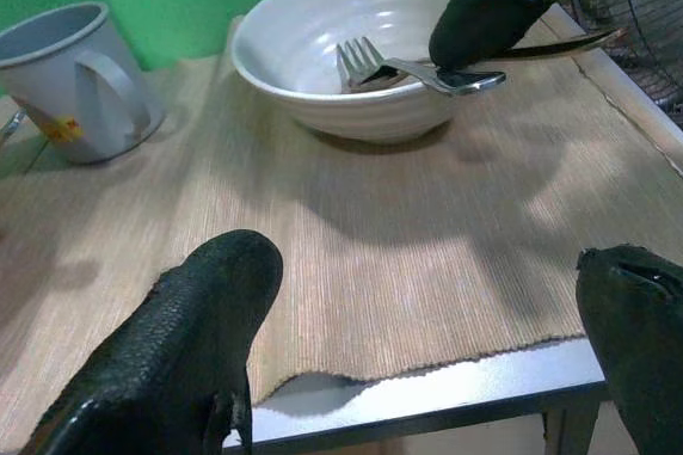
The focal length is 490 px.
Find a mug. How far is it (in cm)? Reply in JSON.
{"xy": [67, 68], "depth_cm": 27.5}
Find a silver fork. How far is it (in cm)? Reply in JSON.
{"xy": [370, 72], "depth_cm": 27.9}
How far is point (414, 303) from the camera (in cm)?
19.8
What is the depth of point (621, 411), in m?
0.082
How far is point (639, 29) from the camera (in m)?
0.474
